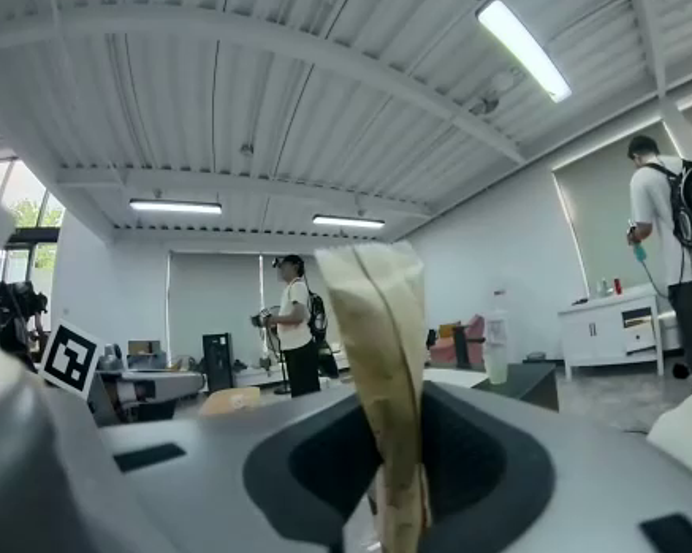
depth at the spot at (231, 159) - 2.71 meters
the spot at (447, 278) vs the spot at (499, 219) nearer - the spot at (499, 219)
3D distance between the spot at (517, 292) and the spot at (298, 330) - 2.93 meters
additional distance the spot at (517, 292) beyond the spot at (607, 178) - 1.20 meters
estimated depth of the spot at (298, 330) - 2.25 meters
